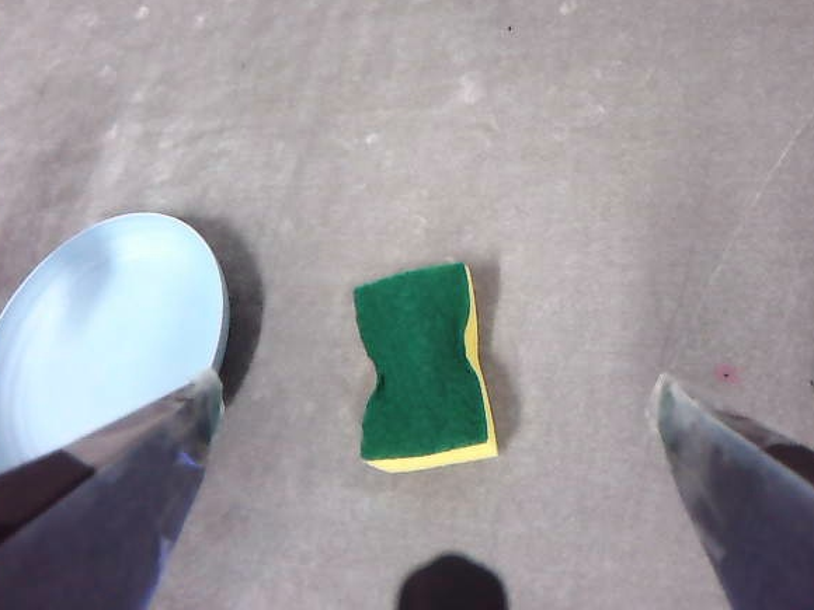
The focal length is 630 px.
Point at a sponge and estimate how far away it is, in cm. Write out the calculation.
Pixel: (428, 419)
Edge pixels: (402, 273), (431, 468)
Span in pixels = sqrt((431 - 402)^2 + (468 - 273)^2) = 197 px
Real span: about 10.3 cm
Distance from the camera = focal length * real span / span in pixels = 630 * 10.3 / 197 = 32.9 cm
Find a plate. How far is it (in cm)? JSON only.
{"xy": [117, 319], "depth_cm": 44.4}
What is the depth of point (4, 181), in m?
0.563
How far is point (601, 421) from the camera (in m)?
0.317
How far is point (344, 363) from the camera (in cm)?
37.8
